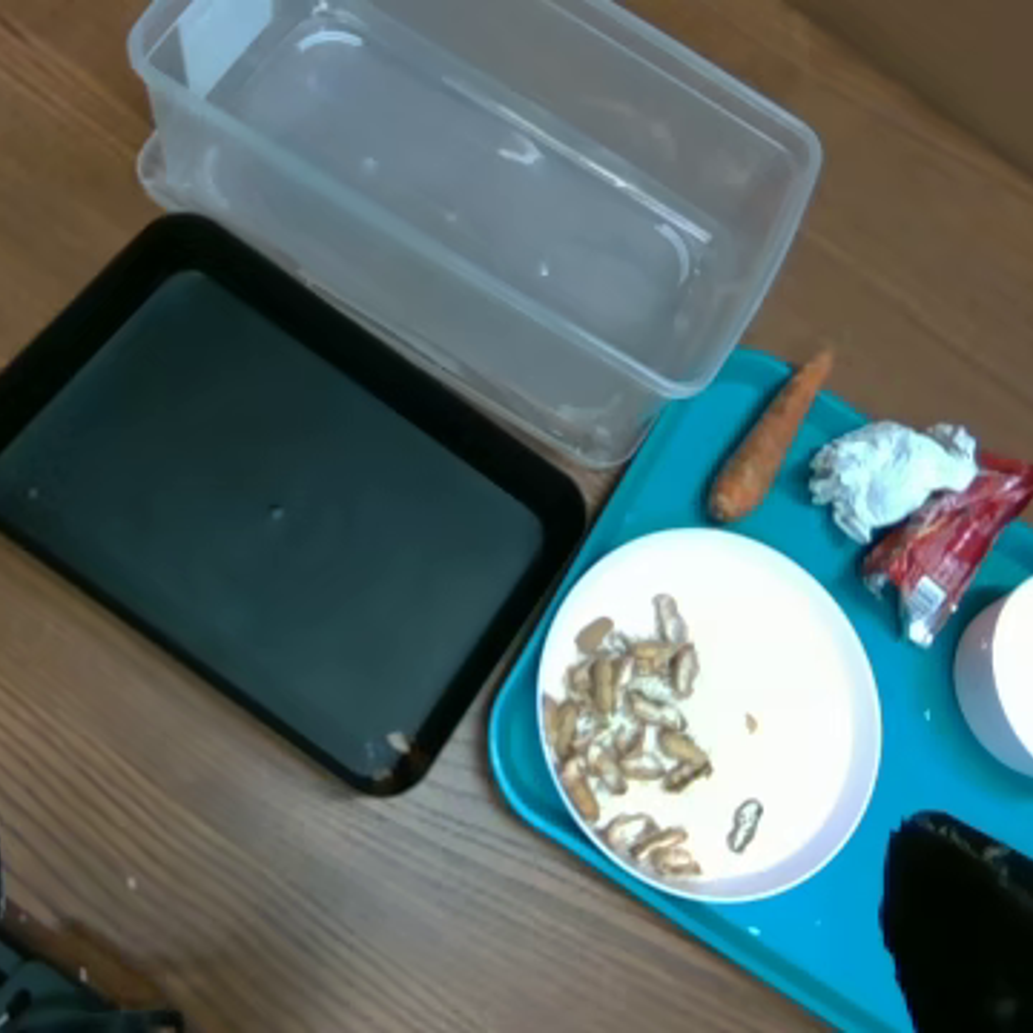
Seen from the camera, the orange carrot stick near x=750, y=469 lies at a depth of 506 mm.
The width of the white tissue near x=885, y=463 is 52 mm.
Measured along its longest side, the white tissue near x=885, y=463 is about 85 mm.
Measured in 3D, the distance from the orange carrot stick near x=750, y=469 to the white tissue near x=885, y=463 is 78 mm.
